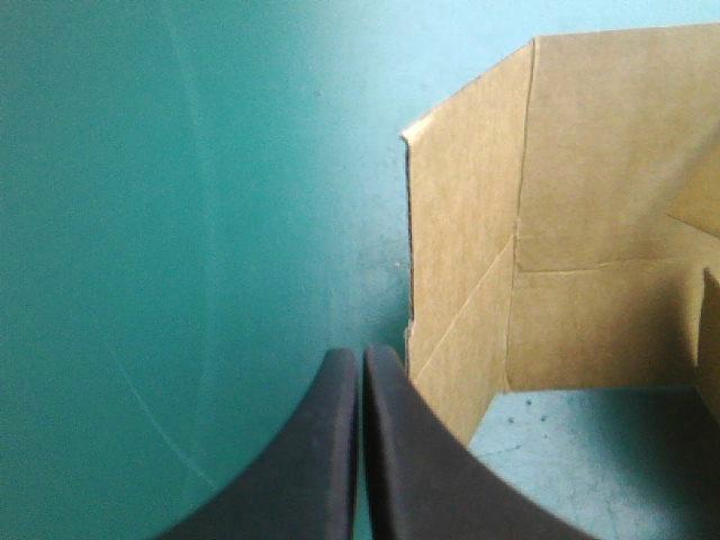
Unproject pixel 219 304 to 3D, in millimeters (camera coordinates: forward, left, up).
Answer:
(317, 77, -35)

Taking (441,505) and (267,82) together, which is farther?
(267,82)

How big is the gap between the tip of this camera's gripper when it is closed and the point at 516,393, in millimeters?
203

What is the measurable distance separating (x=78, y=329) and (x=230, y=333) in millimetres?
86

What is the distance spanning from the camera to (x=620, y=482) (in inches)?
11.25

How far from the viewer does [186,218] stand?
332 mm

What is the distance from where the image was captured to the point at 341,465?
7.5cm

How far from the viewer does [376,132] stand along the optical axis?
341 millimetres

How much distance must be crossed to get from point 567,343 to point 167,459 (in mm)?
218

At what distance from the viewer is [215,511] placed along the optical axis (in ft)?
0.209

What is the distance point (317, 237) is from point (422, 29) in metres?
0.152

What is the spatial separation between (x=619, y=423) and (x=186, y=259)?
253 mm

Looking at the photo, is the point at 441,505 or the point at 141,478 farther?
the point at 141,478

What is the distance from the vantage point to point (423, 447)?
0.258 ft

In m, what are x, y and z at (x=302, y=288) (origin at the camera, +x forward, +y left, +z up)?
(0.318, 0.031, -0.027)

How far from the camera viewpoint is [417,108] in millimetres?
345

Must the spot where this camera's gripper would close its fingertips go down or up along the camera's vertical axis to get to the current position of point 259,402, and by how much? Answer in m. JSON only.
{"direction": "down", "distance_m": 0.055}

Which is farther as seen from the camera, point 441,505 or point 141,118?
point 141,118

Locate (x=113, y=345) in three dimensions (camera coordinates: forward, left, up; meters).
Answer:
(0.313, 0.135, -0.058)

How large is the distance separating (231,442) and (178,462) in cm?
2.9

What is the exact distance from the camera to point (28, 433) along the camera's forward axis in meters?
0.303

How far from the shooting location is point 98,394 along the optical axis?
307 mm

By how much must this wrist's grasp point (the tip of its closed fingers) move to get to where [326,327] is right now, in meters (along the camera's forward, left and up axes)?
(0.192, 0.018, -0.017)

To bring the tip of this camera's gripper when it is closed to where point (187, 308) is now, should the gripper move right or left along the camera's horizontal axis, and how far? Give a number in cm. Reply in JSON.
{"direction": "left", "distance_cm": 9.7}

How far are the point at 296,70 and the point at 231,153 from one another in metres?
0.068
